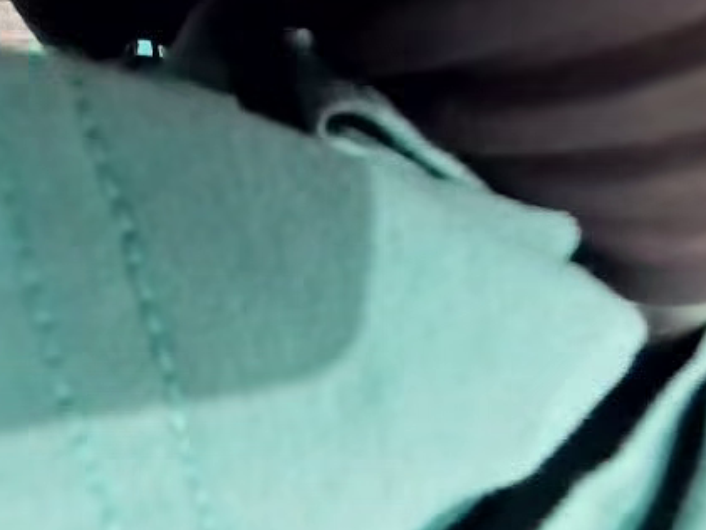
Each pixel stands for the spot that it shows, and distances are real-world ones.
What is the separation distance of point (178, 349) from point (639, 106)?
4.9 centimetres

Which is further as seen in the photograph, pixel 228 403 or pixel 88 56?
pixel 88 56

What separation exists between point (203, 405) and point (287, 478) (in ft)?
0.039

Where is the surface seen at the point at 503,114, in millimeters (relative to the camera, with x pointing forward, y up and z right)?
(55, 16, 16)

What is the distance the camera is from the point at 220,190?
1.82 inches

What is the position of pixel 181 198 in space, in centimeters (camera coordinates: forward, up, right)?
(4.5, 0.6, -1.6)

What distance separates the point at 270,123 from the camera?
0.049m

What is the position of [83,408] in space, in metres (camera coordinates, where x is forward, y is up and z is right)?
(0.042, -0.012, -0.023)

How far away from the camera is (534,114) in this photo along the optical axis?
0.176ft

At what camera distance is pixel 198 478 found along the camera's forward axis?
0.046 metres

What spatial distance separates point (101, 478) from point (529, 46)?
5.5cm

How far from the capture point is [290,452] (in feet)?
0.165

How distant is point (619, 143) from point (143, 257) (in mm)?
49

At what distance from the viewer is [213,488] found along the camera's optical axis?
4.7 centimetres

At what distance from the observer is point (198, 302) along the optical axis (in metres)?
0.046

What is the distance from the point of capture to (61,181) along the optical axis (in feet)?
0.133

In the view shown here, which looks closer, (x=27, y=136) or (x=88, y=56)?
(x=27, y=136)

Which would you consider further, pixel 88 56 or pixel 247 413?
pixel 88 56

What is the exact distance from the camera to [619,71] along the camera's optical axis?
1.94 inches
